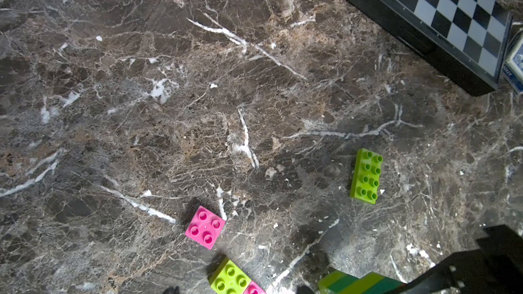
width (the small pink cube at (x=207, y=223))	31mm
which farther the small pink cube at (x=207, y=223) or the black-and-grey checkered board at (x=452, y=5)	The black-and-grey checkered board
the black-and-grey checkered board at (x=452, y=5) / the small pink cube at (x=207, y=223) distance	476mm
